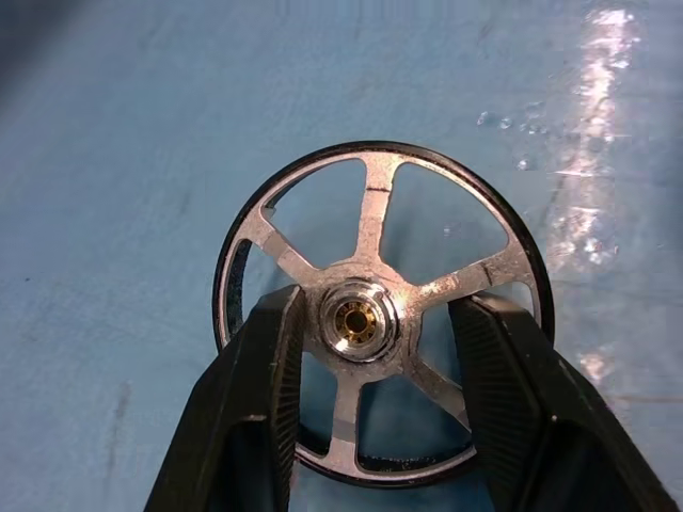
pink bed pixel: Not in frame
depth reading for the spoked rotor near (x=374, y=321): 9.9cm
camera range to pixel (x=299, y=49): 20.1cm
